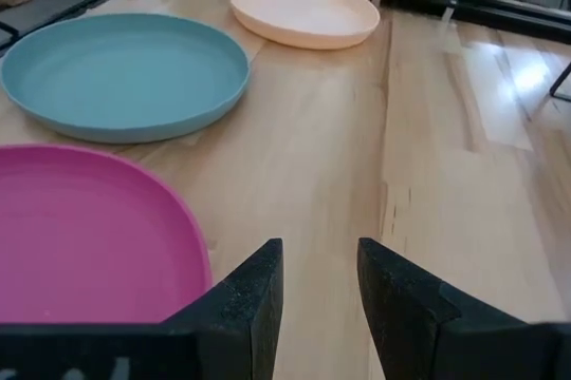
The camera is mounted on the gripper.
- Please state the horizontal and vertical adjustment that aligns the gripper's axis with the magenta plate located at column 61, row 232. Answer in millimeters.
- Move 131 mm left and 27 mm down.
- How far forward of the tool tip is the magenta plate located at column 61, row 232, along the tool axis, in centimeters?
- 6.3 cm.
